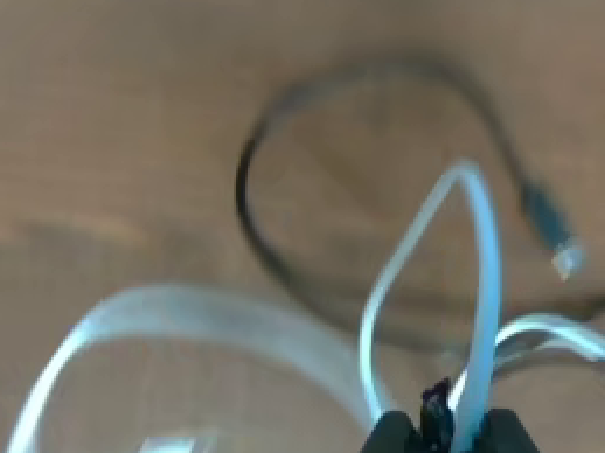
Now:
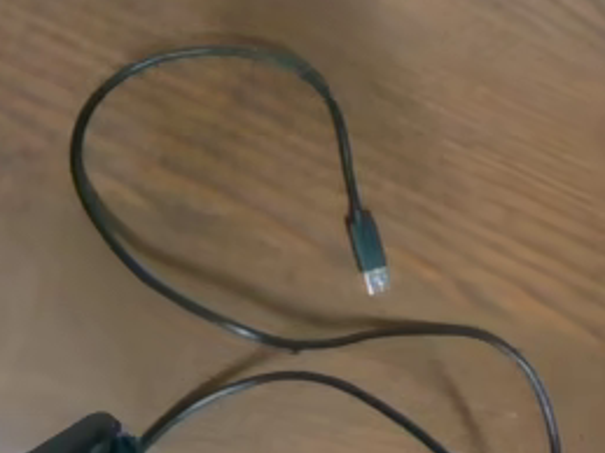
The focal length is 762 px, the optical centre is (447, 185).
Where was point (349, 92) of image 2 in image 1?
[486, 75]
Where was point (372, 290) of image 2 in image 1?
[565, 274]
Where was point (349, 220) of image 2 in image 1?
[522, 210]
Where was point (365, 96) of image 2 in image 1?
[504, 75]
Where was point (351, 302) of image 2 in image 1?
[551, 287]
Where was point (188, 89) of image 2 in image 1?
[329, 124]
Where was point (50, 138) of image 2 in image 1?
[216, 209]
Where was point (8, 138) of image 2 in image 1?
[182, 221]
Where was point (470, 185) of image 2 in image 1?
out of view
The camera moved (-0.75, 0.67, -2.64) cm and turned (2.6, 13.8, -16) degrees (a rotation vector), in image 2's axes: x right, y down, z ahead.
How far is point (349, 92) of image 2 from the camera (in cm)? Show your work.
Same point in image 1: (486, 75)
Lens distortion: small
Corrected for the turn = (486, 75) rotated by (-2.6, -13.8, 16) degrees = (328, 98)
Parallax in x = 328 - 349 = -21 px
Pixels from centre = 328 - 447 = -119 px
Depth = (focal length * move right - pixels from centre * move ahead) / parallax = (762 * (-0.75) - (-119) * (-2.64)) / (-21) = (-571.5 - 314.16) / (-21) = -885.66 / (-21) = 42.2 cm
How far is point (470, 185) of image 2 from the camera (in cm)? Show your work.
Same point in image 1: out of view, so can't triangulate
Estimated depth: about 44.9 cm
